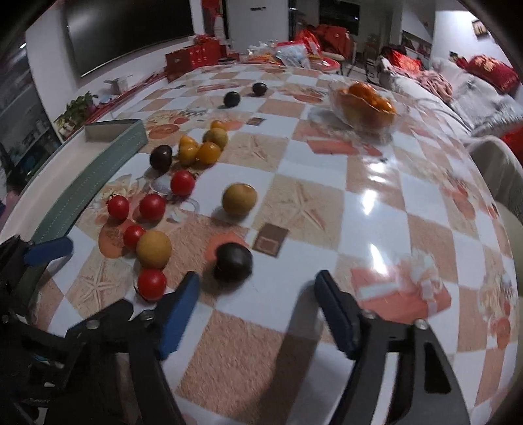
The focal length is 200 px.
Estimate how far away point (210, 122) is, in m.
0.25
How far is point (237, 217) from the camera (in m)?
0.15
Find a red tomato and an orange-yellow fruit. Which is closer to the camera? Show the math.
Red tomato: pixel (151, 279), depth ≈ 10.9 cm
Orange-yellow fruit: pixel (209, 151), depth ≈ 17.9 cm
Comparison: 10.9 < 17.9
Answer: red tomato
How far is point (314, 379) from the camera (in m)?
0.09
